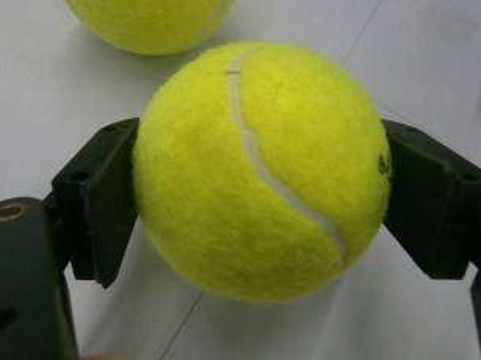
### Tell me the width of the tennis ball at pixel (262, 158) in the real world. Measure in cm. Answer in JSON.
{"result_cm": 6.4}

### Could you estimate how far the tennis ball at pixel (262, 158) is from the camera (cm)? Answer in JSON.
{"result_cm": 7.1}

